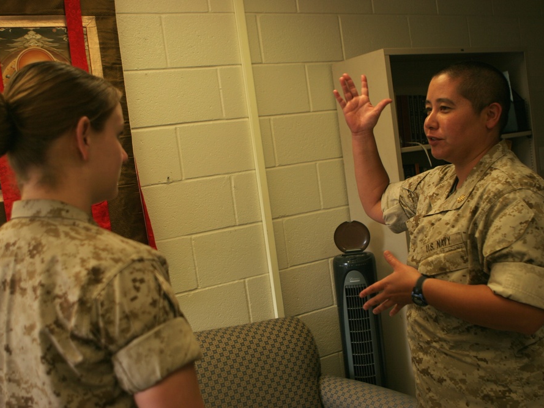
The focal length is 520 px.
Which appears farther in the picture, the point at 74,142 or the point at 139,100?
the point at 139,100

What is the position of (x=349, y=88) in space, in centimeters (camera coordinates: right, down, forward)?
(27, -40, 180)

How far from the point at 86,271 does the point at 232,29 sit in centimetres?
181

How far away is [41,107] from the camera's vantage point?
31.5 inches

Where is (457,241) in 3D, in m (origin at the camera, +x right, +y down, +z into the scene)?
(0.49, 0.10, 1.38)

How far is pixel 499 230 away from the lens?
1271 millimetres

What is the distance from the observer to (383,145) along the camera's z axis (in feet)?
7.62

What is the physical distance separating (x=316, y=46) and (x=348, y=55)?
19cm

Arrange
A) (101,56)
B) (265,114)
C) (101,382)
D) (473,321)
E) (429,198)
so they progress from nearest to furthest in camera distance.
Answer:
(101,382)
(473,321)
(429,198)
(101,56)
(265,114)

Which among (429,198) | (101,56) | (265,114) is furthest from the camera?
(265,114)

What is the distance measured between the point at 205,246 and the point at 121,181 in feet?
1.56

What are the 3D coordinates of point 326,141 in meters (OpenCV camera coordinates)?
(0.27, -0.31, 2.56)

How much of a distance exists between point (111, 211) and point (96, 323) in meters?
1.32

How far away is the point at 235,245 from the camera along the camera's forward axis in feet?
7.63

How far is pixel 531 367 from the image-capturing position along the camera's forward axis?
135cm

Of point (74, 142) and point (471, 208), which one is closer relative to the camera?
point (74, 142)

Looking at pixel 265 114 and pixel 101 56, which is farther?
pixel 265 114

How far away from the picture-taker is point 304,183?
8.21 feet

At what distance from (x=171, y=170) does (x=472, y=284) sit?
1.30m

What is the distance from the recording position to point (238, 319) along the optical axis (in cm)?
234

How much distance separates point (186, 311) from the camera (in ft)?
7.26

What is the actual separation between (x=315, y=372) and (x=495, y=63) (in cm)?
186

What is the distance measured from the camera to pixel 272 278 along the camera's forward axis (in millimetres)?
2378
